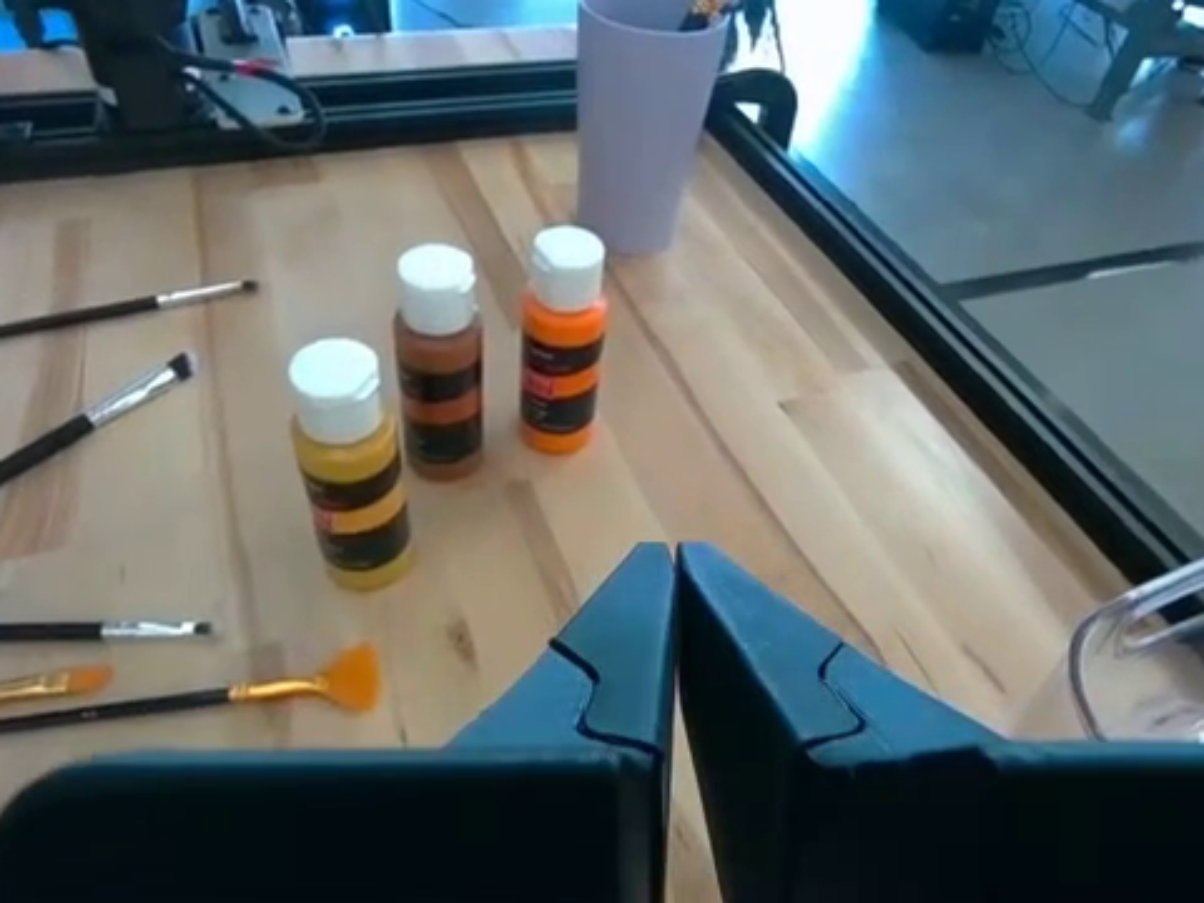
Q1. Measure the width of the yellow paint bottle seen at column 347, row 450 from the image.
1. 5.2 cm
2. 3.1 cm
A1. 2. 3.1 cm

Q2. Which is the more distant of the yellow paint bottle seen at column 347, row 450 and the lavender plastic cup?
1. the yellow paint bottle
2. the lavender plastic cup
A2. 2. the lavender plastic cup

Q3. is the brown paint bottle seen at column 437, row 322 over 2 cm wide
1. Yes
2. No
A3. 1. Yes

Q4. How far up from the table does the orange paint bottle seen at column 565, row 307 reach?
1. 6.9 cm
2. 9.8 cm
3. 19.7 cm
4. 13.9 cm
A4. 2. 9.8 cm

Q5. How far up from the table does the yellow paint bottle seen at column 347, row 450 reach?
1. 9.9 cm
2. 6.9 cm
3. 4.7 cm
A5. 1. 9.9 cm

